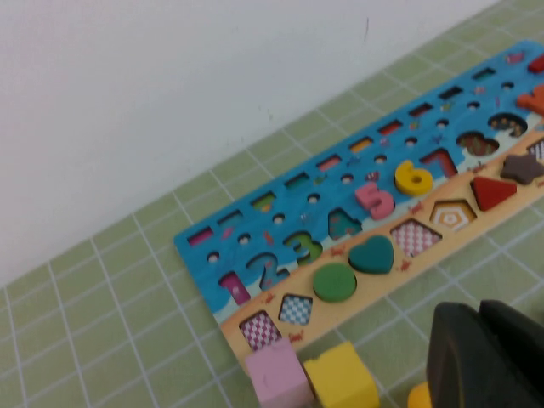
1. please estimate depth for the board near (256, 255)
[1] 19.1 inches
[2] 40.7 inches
1
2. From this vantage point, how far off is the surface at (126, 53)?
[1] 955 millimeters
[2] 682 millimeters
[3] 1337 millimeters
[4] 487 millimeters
4
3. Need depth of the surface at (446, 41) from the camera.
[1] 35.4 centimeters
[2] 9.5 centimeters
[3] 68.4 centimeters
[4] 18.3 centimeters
3
